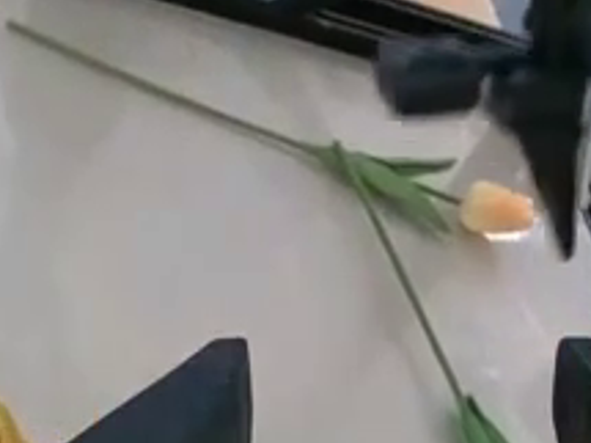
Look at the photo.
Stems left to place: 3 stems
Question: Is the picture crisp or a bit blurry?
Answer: A bit blurry.

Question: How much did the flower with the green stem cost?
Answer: The photo can't tell me that.

Question: What's the depth to point (34,174)? Use a full sentence.
Answer: The camera is separated from point (34,174) by 0.462 metres.

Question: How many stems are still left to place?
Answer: There are 3 stems left to place.

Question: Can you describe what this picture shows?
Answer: A peach tulip and another green stem lie crossed on a pale surface, with dark gripper parts around the edges.

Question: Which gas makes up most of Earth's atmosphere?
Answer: Nitrogen.

